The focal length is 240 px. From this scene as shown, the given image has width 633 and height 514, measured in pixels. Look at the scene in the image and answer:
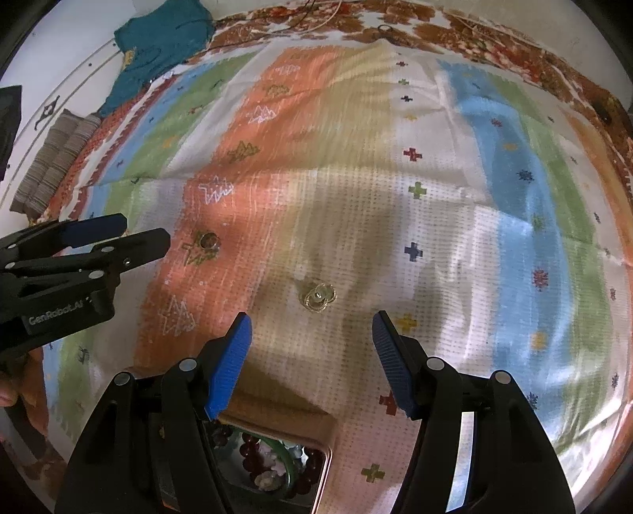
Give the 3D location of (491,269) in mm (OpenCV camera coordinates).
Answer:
(146, 9, 165)

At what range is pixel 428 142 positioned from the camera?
0.725ft

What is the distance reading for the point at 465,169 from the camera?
204 mm

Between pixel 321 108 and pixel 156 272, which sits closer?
pixel 156 272

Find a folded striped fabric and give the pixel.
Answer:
(48, 159)

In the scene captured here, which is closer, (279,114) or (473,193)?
(473,193)

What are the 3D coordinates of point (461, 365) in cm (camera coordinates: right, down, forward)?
(10.7, 7.9, 14.4)

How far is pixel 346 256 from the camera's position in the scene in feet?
0.63

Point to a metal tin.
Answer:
[323, 475]

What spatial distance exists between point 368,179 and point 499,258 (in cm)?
13.6

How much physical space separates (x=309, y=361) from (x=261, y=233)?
11.7 cm

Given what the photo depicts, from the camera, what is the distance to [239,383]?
0.17 m

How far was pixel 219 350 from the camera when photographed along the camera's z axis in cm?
8.5

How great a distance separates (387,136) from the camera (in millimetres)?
229

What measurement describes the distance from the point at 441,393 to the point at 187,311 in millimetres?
200

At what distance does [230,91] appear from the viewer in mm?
313

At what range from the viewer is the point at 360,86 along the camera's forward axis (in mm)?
277

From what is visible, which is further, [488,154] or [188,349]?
[488,154]

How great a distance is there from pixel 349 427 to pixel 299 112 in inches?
13.13
